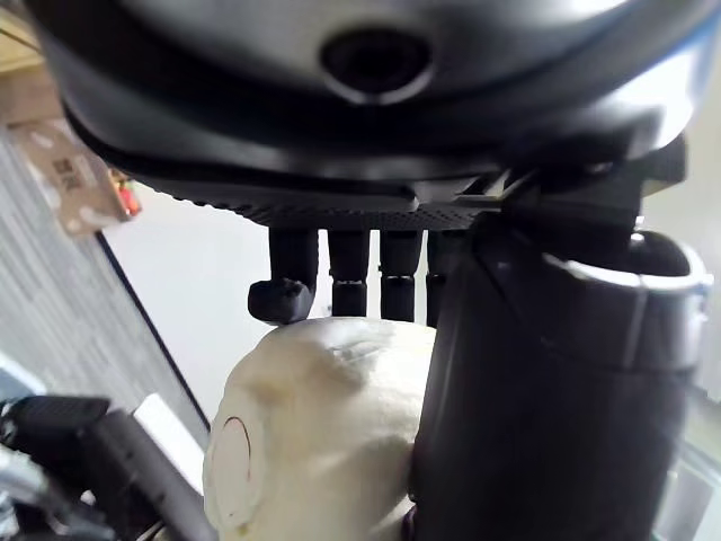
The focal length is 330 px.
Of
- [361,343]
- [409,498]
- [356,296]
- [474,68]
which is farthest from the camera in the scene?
[356,296]

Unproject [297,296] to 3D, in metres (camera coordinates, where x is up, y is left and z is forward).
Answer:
(-0.003, 0.029, 0.124)

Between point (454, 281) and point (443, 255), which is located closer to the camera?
point (454, 281)

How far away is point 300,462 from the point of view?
7.8 cm

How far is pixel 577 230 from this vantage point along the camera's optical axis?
0.049m

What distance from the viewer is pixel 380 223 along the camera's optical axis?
0.095 m

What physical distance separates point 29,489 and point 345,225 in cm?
37.2

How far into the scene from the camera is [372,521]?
0.071 m

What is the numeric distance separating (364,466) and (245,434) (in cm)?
3.7

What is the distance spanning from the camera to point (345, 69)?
42 millimetres

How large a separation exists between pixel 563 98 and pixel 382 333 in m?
0.078

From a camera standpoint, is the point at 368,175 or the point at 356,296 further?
the point at 356,296

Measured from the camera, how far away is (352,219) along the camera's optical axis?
88mm

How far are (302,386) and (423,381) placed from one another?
0.032 meters

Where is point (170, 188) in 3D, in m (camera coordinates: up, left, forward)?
(0.017, 0.036, 0.059)

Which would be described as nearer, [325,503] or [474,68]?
[474,68]

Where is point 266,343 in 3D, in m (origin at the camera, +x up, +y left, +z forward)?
(-0.018, 0.035, 0.107)

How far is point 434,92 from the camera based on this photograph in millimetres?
43

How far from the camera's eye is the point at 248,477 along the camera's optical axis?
8.8cm

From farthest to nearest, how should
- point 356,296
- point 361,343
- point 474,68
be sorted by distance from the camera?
point 356,296
point 361,343
point 474,68

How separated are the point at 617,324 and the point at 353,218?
6.3 centimetres

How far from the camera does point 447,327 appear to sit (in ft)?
0.197

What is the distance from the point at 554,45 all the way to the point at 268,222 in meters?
0.074
